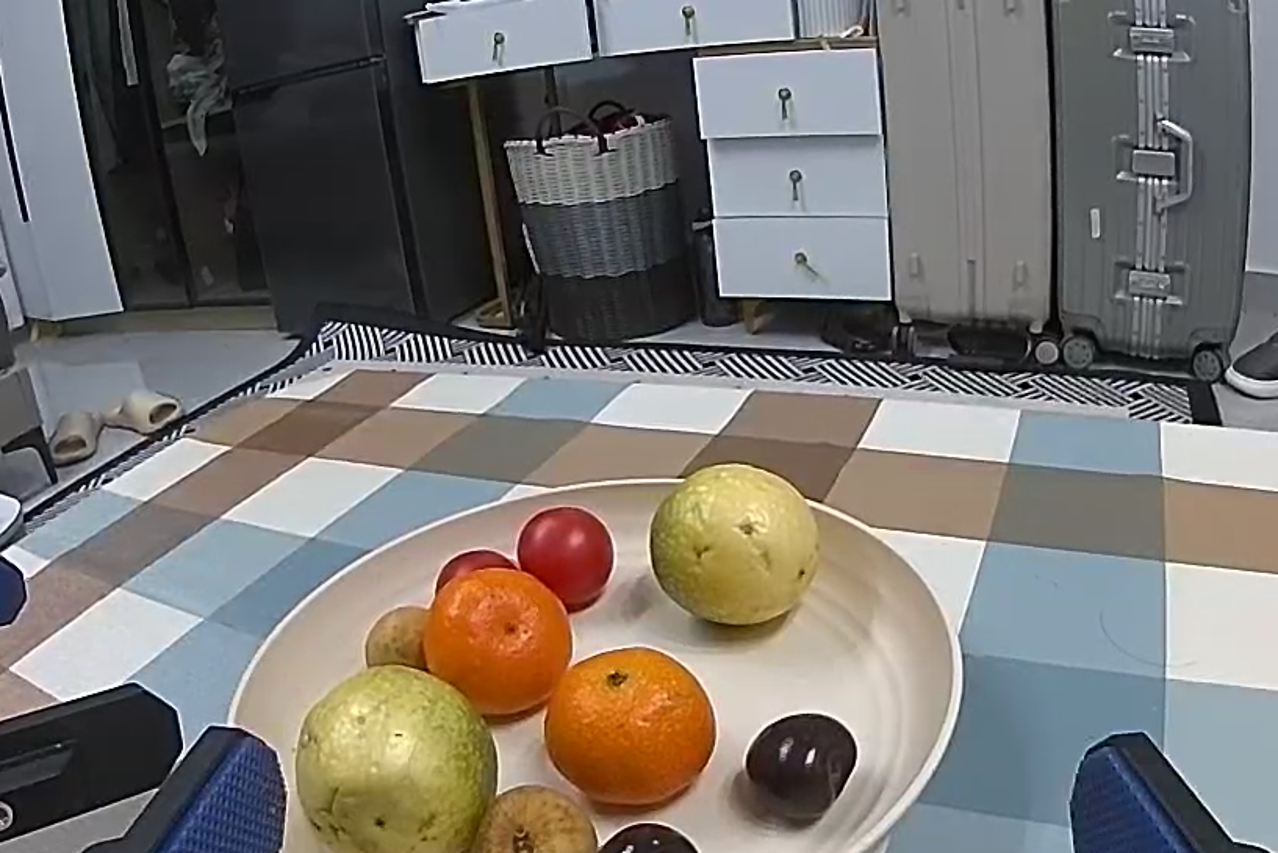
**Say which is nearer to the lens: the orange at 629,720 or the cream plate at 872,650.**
The orange.

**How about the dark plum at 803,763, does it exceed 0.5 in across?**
Yes.

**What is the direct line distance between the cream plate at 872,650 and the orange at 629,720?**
~3.6 in.

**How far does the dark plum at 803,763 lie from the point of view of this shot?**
~9.2 in.

